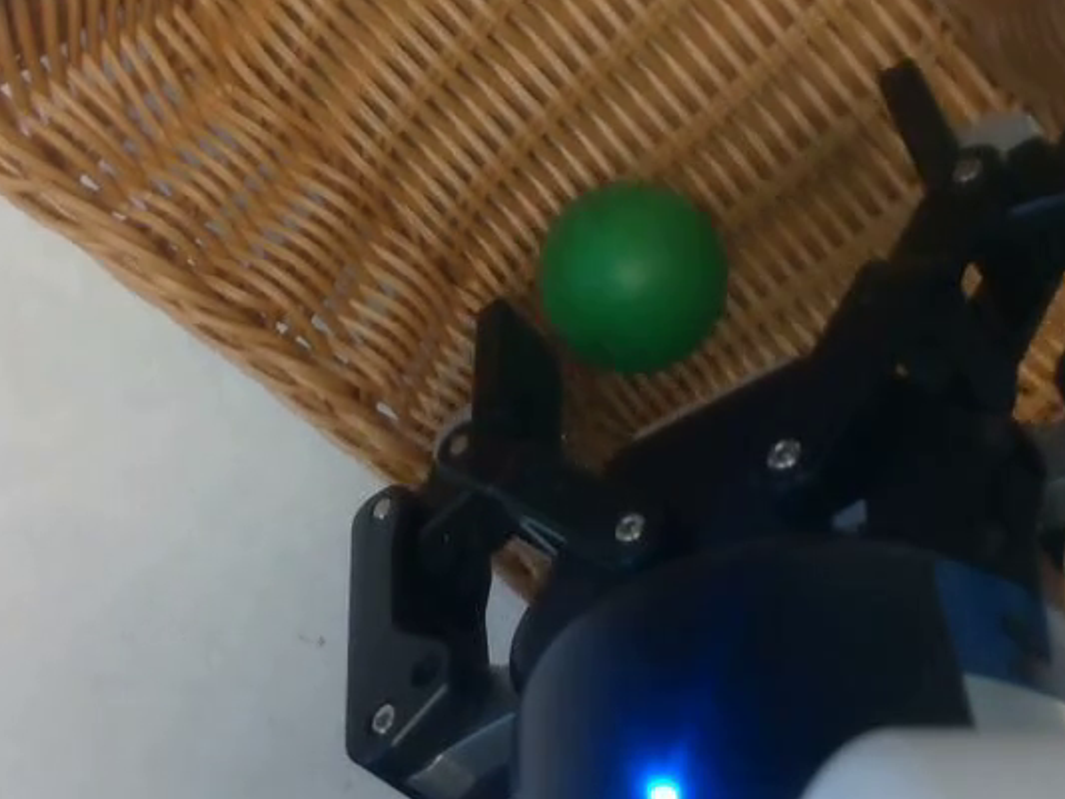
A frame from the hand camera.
narrower than 3 inches, the ball? Reply YES or NO. -> YES.
How much distance separates the camera from the ball? No need to be exact. Spell it out. -> Eleven inches.
